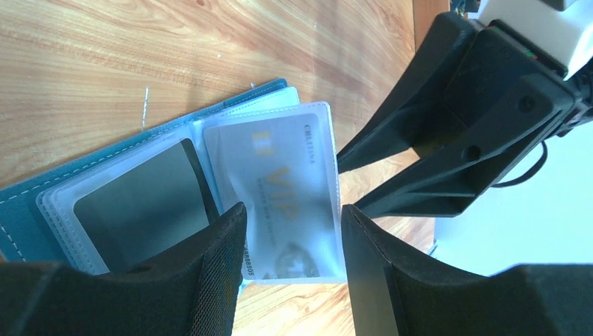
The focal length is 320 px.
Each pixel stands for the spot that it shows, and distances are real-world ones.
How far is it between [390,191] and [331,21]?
15.6cm

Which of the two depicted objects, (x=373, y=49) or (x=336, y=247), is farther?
(x=373, y=49)

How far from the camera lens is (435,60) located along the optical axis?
0.181 meters

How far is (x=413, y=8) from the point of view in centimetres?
47.1

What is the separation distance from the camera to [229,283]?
10.3 centimetres

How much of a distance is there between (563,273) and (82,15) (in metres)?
0.143

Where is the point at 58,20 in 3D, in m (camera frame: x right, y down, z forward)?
(-0.078, -0.049, 0.104)

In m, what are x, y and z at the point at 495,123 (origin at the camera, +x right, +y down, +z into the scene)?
(0.099, -0.022, 0.156)

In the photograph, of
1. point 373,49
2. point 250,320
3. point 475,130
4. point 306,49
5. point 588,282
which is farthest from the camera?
point 373,49

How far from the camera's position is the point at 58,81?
0.344 feet

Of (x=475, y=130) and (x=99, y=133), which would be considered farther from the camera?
(x=475, y=130)

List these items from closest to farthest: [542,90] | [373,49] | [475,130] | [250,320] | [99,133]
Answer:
[99,133]
[542,90]
[475,130]
[250,320]
[373,49]

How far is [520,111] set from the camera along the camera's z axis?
0.483 feet

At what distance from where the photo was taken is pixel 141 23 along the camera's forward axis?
128 mm

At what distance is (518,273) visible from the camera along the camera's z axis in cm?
3.5

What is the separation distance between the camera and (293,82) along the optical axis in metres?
0.221

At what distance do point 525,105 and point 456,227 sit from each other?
71.6cm

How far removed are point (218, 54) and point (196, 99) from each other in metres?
0.028

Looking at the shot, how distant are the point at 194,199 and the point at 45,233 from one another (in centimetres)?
5.4

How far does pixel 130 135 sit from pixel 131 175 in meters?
0.021

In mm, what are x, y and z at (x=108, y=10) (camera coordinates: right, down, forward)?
(-69, -58, 117)

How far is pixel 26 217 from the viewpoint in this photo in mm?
95

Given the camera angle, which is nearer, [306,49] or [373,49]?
[306,49]
